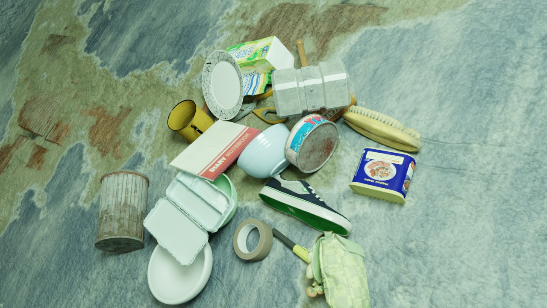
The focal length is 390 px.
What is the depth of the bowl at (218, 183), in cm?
97.3
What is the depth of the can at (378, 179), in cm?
81.8
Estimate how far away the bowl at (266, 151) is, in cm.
92.7
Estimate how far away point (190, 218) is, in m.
0.913
